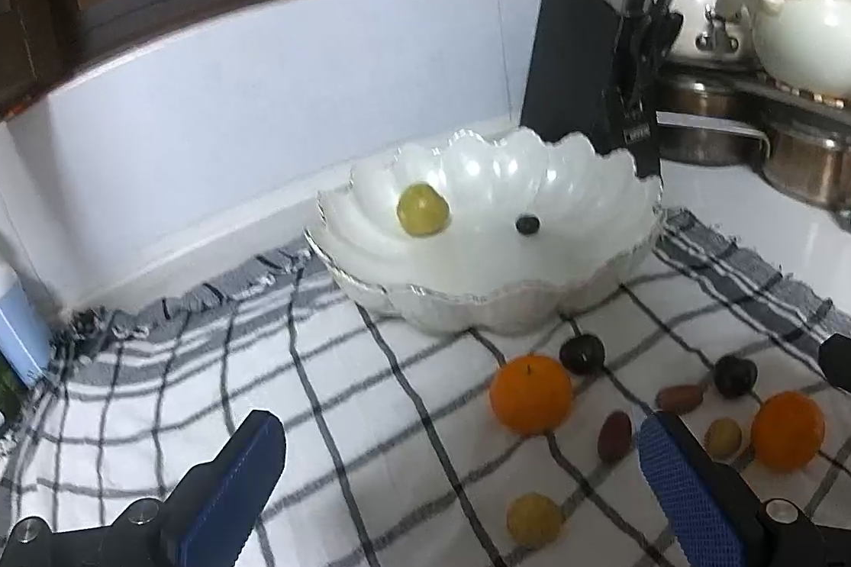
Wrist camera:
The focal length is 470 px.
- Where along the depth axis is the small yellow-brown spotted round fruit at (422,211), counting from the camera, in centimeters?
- Approximately 41.9 centimeters.
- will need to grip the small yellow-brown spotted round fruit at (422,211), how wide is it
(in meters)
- Just about 0.045 meters.
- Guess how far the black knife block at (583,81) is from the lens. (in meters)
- Close to 0.418 meters.
